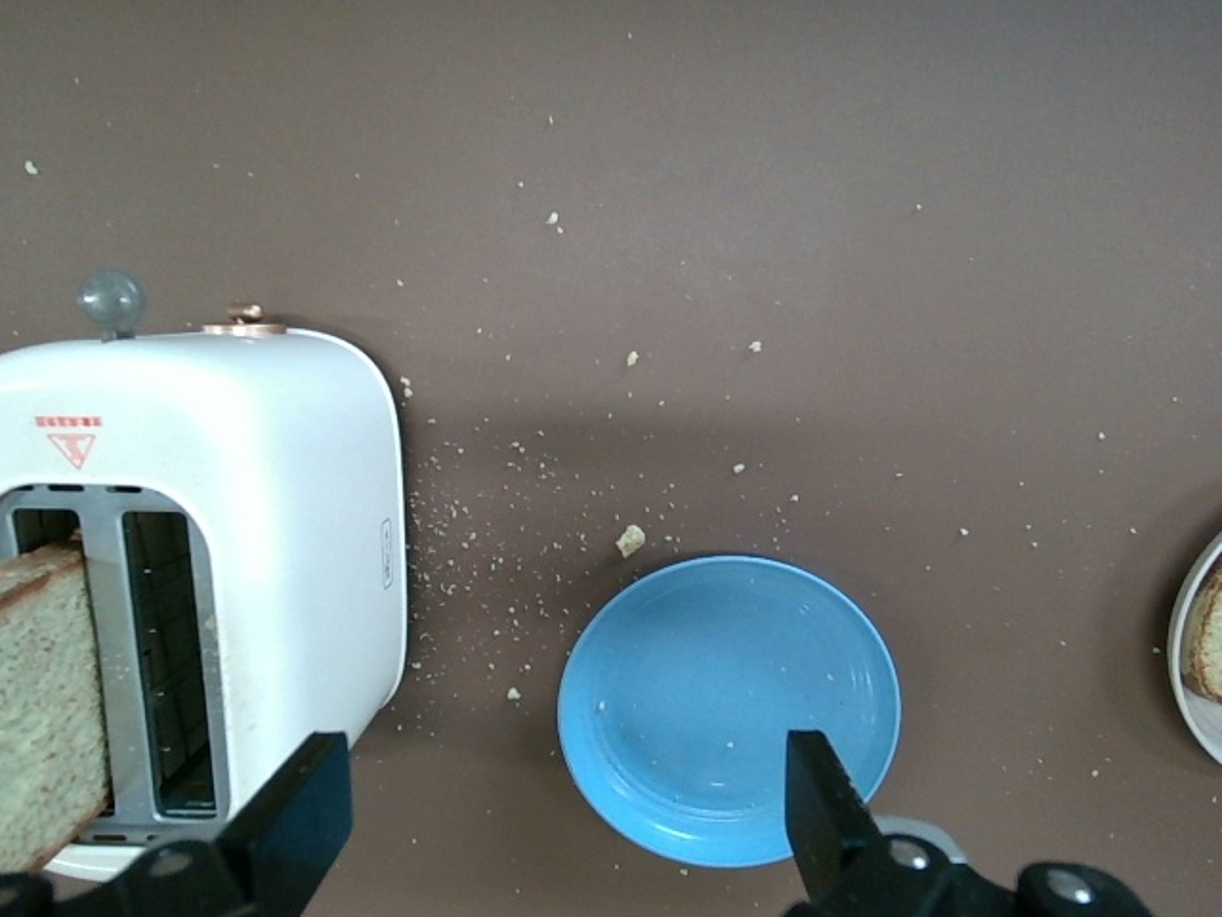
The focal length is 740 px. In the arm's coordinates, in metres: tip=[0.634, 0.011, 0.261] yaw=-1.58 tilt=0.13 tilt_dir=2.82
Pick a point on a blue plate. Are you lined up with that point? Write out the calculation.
Blue plate: at (718, 654)
Where the gripper would land: (617, 474)
Offset right in the image ≈ 0.057 m
Offset up in the image ≈ -0.107 m
Image right, in the arm's axes = (cos(yaw), sin(yaw)) = (cos(-1.58), sin(-1.58)) = (-0.009, -1.000)
Image up, in the arm's axes = (-sin(yaw), cos(yaw)) = (1.000, -0.009)
Move = offset right × image right + offset up × image up = 0.057 × (-0.009, -1.000) + (-0.107) × (1.000, -0.009) = (-0.108, -0.056) m
New position = tip + move = (0.634, 0.011) + (-0.108, -0.056) = (0.526, -0.045) m
Length of the move = √((-0.108)² + (-0.056)²) = 0.122 m
Lined up (within 0.02 m)? 0.122 ≥ 0.02, so no
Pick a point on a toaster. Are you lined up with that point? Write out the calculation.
Toaster: at (218, 463)
Where the gripper would land: (617, 474)
Offset right in the image ≈ -0.138 m
Offset up in the image ≈ 0.044 m
Image right, in the arm's axes = (cos(yaw), sin(yaw)) = (cos(-1.58), sin(-1.58)) = (-0.009, -1.000)
Image up, in the arm's axes = (-sin(yaw), cos(yaw)) = (1.000, -0.009)
Move = offset right × image right + offset up × image up = -0.138 × (-0.009, -1.000) + 0.044 × (1.000, -0.009) = (0.045, 0.138) m
New position = tip + move = (0.634, 0.011) + (0.045, 0.138) = (0.679, 0.149) m
Length of the move = √(0.045² + 0.138²) = 0.145 m
Lined up (within 0.02 m)? 0.145 ≥ 0.02, so no
